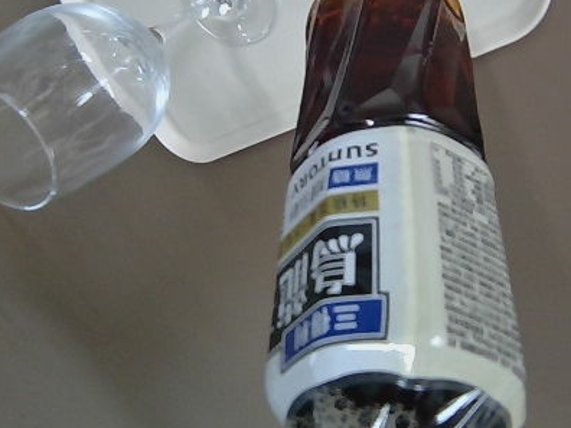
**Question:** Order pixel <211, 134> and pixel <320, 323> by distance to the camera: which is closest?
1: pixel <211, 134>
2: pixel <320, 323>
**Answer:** 2: pixel <320, 323>

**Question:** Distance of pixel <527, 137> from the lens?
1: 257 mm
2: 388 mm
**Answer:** 2: 388 mm

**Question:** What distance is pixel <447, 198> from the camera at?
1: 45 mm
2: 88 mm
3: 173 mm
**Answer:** 3: 173 mm

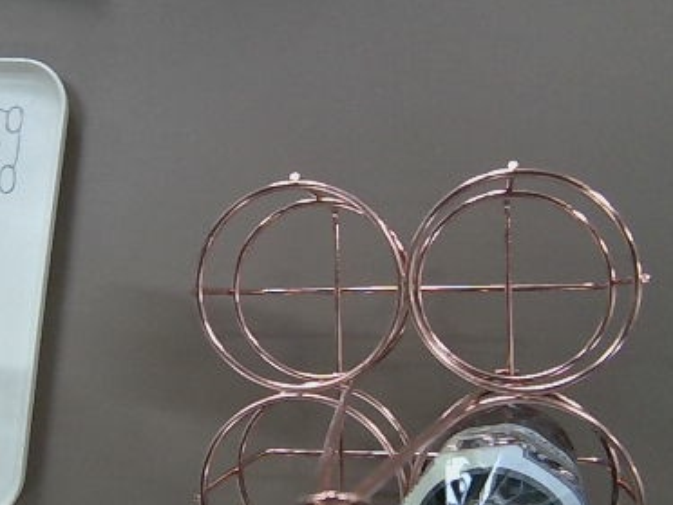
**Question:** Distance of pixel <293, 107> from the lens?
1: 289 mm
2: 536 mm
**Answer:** 2: 536 mm

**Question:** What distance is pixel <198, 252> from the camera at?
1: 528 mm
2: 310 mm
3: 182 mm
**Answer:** 1: 528 mm

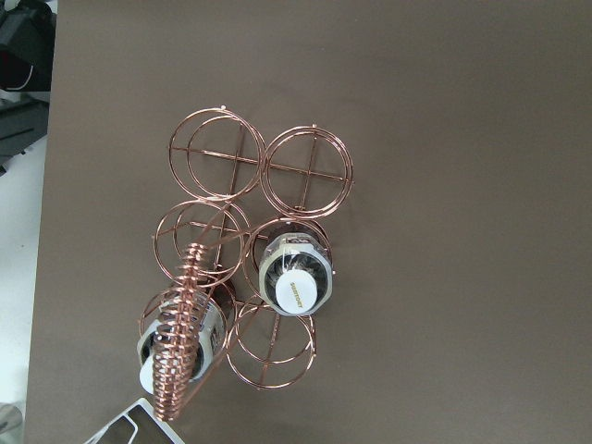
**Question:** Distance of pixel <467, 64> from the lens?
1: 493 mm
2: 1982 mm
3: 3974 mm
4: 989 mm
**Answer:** 1: 493 mm

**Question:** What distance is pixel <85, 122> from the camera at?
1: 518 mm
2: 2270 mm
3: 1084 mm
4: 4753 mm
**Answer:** 1: 518 mm

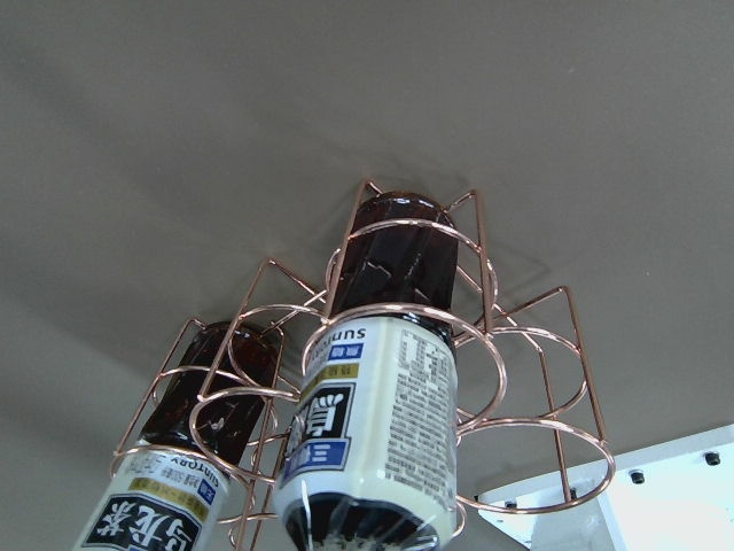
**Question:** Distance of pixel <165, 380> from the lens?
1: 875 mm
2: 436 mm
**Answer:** 2: 436 mm

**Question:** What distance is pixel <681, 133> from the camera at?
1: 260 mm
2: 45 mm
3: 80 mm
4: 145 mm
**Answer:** 1: 260 mm

